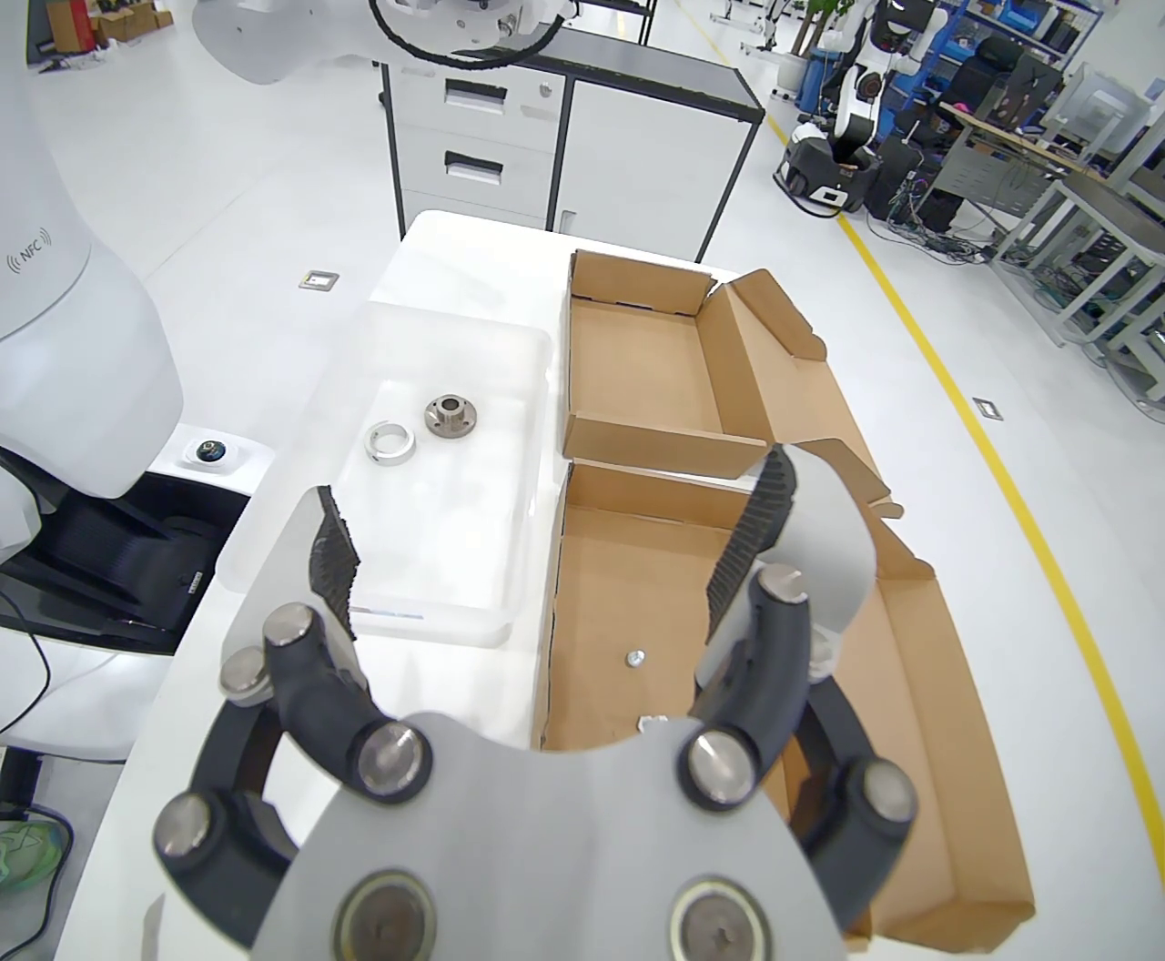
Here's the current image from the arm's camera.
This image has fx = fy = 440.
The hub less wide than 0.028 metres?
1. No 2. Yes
1

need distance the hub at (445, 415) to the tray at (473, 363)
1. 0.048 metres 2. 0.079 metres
2

